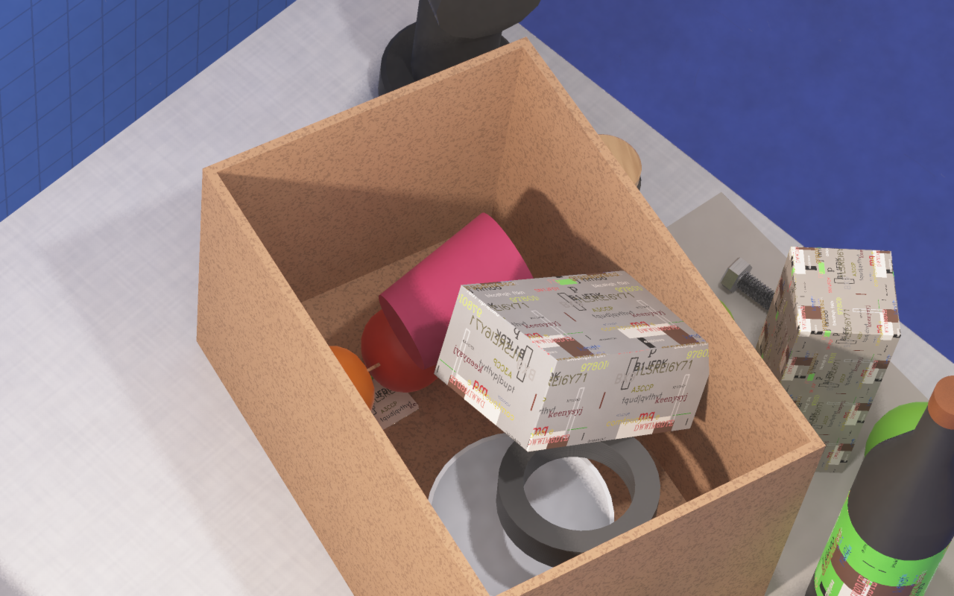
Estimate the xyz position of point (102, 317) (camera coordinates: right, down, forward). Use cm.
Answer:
(-28.0, 1.5, 209.1)

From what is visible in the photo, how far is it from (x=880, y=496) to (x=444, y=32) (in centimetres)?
52.4

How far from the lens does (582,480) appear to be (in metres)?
1.940

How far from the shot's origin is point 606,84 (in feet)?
10.309

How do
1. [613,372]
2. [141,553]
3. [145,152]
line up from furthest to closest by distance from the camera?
[145,152]
[141,553]
[613,372]

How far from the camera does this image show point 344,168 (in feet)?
6.534

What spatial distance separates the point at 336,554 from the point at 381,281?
0.806ft

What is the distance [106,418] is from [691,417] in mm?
431

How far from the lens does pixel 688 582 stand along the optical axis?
190.2cm

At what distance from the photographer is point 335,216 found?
203.8 cm

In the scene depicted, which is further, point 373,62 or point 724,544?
point 373,62

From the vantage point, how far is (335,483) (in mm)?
1918

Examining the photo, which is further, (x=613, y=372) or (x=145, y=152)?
(x=145, y=152)

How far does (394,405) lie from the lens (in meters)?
2.070

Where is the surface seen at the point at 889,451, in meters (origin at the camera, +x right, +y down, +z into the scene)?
(0.271, 0.101, 1.840)

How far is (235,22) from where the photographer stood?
221.7cm

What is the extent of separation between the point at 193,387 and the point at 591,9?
4.099ft

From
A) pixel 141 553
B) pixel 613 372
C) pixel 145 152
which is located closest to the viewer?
pixel 613 372

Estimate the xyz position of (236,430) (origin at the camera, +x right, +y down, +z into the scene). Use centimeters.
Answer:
(-17.6, 9.7, 204.9)

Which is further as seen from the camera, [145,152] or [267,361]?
[145,152]

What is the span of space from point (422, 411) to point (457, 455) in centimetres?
14.3

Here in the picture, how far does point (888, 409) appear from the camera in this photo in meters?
2.117
